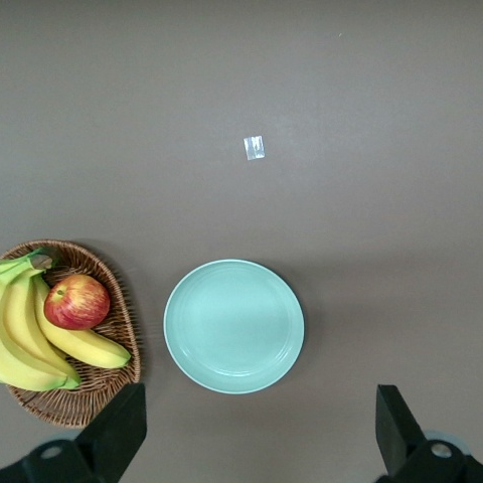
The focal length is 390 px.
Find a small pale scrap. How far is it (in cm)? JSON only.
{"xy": [254, 143], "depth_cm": 53.5}
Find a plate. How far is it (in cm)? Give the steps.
Position in the image: (233, 321)
Edges: (164, 327), (303, 327)
Apparent size = 303 - 164 = 139 px
Physical size ~ 19.7 cm
Distance from the camera = focal length * physical size / apparent size = 390 * 19.7 / 139 = 55.3 cm
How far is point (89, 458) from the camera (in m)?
0.11
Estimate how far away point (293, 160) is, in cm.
53.7
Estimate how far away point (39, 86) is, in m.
0.53
